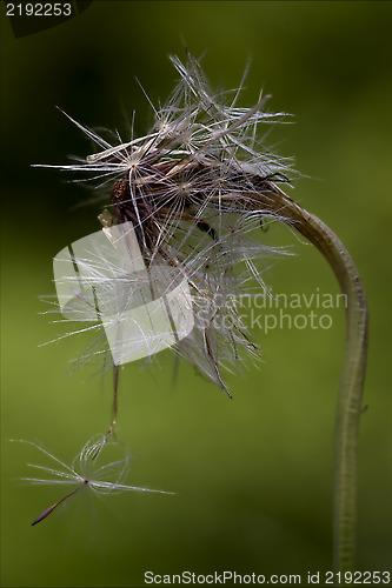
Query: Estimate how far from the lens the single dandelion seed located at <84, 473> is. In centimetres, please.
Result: Roughly 10.0cm
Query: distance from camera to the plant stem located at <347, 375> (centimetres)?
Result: Roughly 9.1cm
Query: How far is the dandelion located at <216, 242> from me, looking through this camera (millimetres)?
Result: Roughly 97mm
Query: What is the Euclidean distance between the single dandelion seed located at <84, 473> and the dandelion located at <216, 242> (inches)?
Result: Roughly 1.1in
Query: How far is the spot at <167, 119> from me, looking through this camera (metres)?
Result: Roughly 0.097m
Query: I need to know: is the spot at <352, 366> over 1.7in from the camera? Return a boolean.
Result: True
